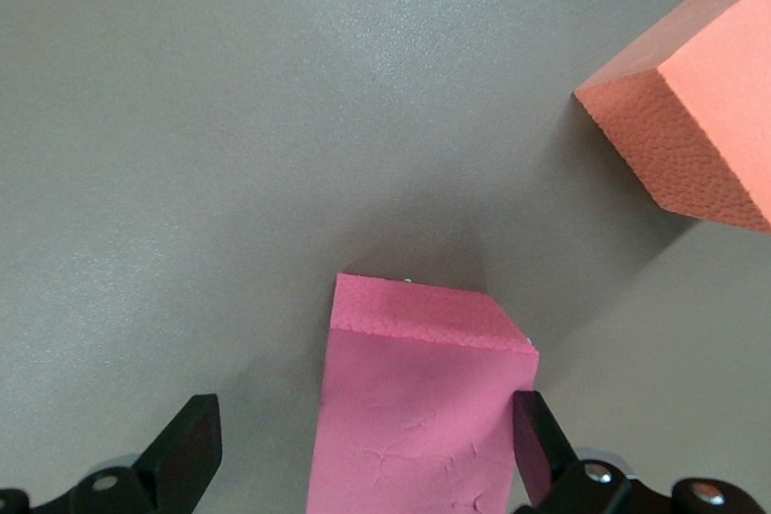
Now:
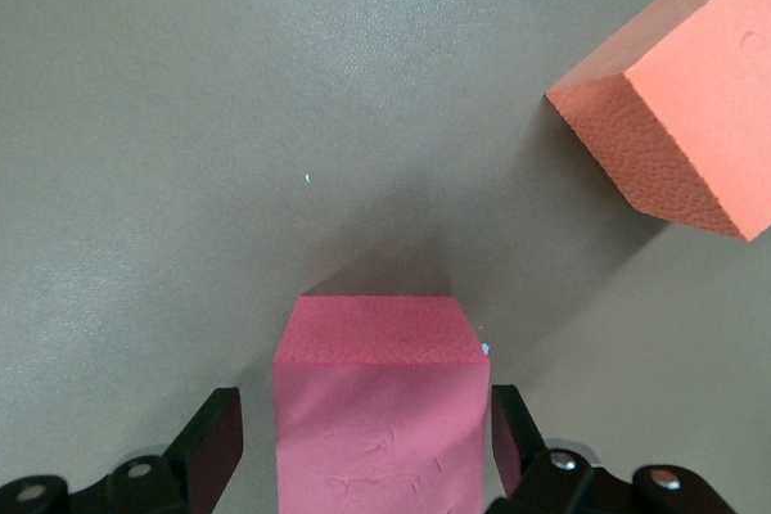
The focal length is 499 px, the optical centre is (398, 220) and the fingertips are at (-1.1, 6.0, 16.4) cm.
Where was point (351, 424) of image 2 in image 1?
[396, 399]
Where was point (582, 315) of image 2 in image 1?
[607, 312]
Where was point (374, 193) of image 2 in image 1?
[404, 187]
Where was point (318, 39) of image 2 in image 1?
[352, 36]
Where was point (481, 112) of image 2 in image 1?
[510, 110]
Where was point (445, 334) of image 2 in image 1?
[489, 325]
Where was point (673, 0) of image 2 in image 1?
out of view
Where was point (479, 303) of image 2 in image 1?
[505, 299]
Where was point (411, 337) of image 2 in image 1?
[458, 323]
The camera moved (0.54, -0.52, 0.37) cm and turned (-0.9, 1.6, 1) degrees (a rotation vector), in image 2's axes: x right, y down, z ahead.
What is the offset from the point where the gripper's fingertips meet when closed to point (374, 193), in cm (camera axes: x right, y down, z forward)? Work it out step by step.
Same point in image 1: (404, 187)
Lens distortion: small
With the camera's turn undone = (404, 187) rotated by (0.9, -1.6, -1) degrees = (389, 179)
Parallax in x = 389 − 374 = 15 px
Pixels from centre = 389 − 398 = -9 px
Depth = (focal length × move right − pixels from centre × move ahead) ÷ parallax = (499 × 0.54 − (-9) × 0.37) ÷ 15 = (269.46 − (-3.33)) ÷ 15 = 272.79 ÷ 15 = 18.2 cm
Right of the camera = (x − centre x) × depth ÷ focal length = (374 − 398) × 18.2 ÷ 499 = -0.9 cm
Down from the camera = (y − centre y) × depth ÷ focal length = (193 − 220) × 18.2 ÷ 499 = -1.0 cm
From the fingertips = (right, down, depth) − fingertips = (-0.9, -1.0, 18.2) − (-1.1, 6.0, 16.4) = (0.2, -7.0, 1.8) cm
Is that point where the fingertips would close? no
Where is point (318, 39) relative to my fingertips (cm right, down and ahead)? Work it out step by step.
Same point in image 1: (352, 36)
Lens distortion: small
With the camera's turn undone = (352, 36) rotated by (0.9, -1.6, -1) degrees = (334, 27)
Parallax in x = 334 − 318 = 16 px
Pixels from centre = 334 − 398 = -64 px
Depth = (focal length × move right − pixels from centre × move ahead) ÷ parallax = (499 × 0.54 − (-64) × 0.37) ÷ 16 = (269.46 − (-23.68)) ÷ 16 = 293.14 ÷ 16 = 18.3 cm
Right of the camera = (x − centre x) × depth ÷ focal length = (318 − 398) × 18.3 ÷ 499 = -2.9 cm
Down from the camera = (y − centre y) × depth ÷ focal length = (39 − 220) × 18.3 ÷ 499 = -6.6 cm
From the fingertips = (right, down, depth) − fingertips = (-2.9, -6.6, 18.3) − (-1.1, 6.0, 16.4) = (-1.8, -12.6, 1.9) cm
Is that point where the fingertips would close? no
